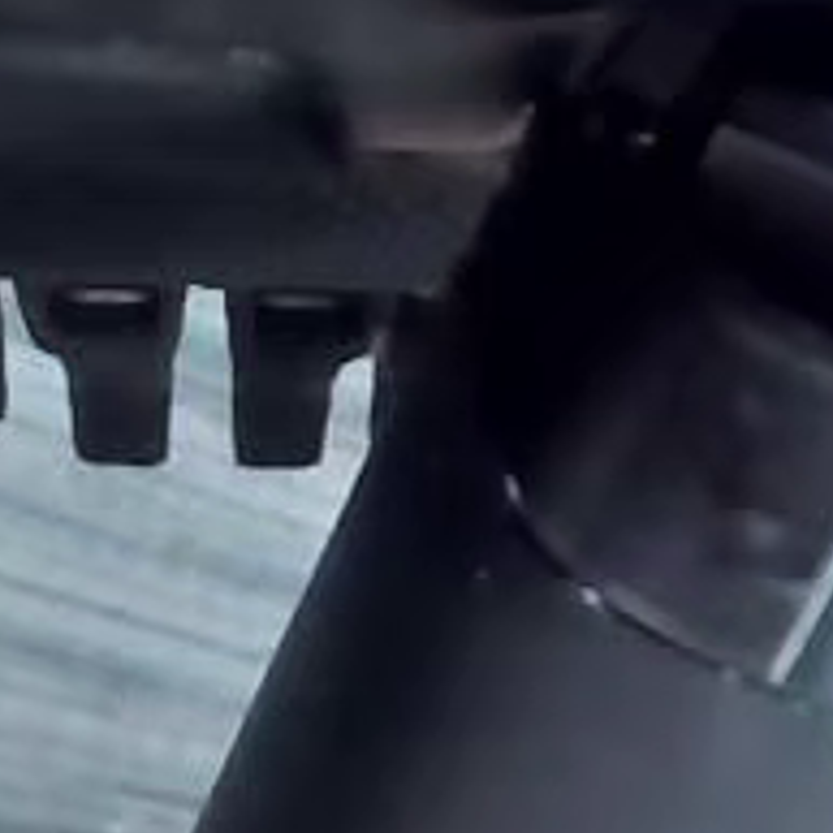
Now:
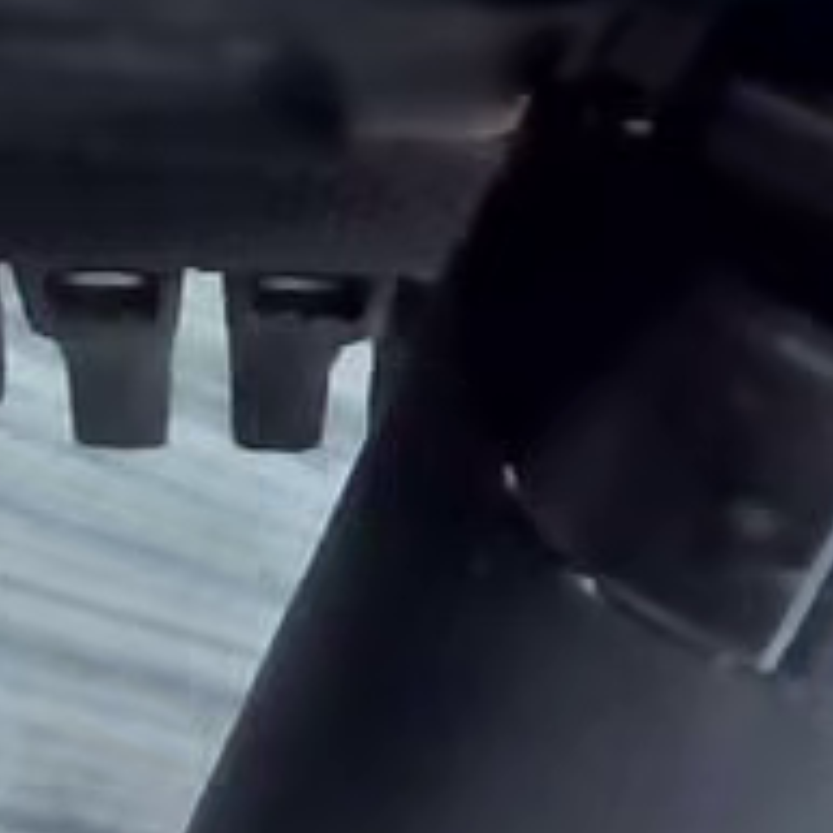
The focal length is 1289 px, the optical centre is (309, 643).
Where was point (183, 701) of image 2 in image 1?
[71, 673]
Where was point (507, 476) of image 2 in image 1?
on the gripper
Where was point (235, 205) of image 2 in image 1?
on the gripper
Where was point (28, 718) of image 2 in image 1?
out of view
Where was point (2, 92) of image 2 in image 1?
on the gripper
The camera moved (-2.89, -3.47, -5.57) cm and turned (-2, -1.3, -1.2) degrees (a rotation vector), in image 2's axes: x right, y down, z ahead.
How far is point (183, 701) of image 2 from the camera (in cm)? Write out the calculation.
Match in image 1: (71, 673)
Lens distortion: small
Corrected for the turn = (71, 673) rotated by (2, 1.3, 1.2) degrees = (101, 623)
Shift in x = 101 - 183 = -82 px
Pixels from centre = 101 - 309 = -208 px
Depth = (focal length * move right - pixels from centre * move ahead) / shift = (1289 * (-2.89) - (-208) * (-5.57)) / (-82) = (-3725.21 - 1158.56) / (-82) = -4883.77 / (-82) = 59.6 cm
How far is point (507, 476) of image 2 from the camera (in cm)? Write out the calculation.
Match in image 1: it moves with the camera, so can't triangulate
Depth by eye ≈ 5.0 cm
